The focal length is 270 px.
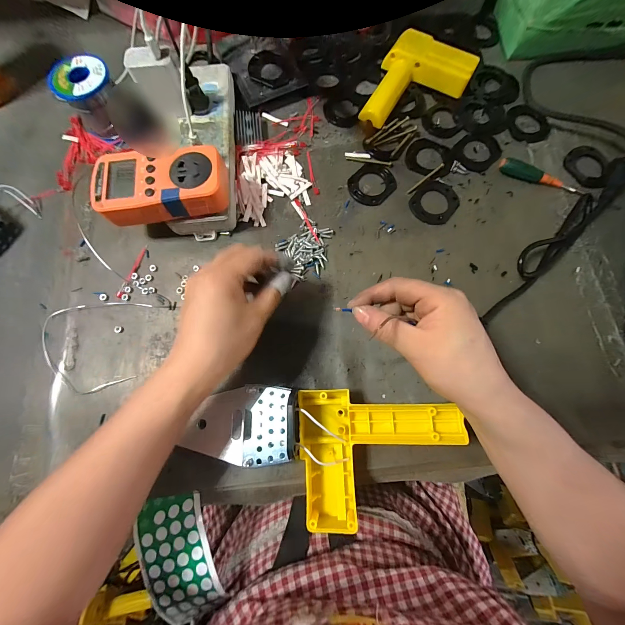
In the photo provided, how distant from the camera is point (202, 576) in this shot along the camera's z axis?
23.9cm

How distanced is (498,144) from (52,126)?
59.4 cm

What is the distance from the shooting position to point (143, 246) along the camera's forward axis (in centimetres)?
32.3

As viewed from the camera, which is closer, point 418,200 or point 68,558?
point 68,558

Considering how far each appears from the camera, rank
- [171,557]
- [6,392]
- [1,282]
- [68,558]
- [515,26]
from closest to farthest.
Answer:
[68,558] → [171,557] → [6,392] → [1,282] → [515,26]

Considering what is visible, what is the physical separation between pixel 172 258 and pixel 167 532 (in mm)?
273

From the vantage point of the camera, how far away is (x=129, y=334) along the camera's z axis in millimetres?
297

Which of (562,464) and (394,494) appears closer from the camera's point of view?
(562,464)

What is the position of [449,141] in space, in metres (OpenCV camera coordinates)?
(0.178, -0.222, 0.355)

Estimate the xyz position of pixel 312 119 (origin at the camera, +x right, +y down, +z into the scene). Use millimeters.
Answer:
(0, -259, 365)

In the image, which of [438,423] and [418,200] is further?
[418,200]

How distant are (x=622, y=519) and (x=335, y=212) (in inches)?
13.87

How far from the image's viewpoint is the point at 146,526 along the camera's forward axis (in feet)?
0.82

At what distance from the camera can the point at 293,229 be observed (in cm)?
32.5

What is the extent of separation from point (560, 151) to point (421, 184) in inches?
7.46

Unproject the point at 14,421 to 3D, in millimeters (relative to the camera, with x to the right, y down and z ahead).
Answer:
(-299, 109, 273)

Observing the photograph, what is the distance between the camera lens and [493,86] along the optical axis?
369mm

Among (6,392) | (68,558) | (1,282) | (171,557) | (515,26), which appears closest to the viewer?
(68,558)

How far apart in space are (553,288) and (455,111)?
0.845ft

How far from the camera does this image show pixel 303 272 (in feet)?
1.01

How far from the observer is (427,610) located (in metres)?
0.20

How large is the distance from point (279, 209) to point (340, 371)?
206mm

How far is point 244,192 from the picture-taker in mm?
326
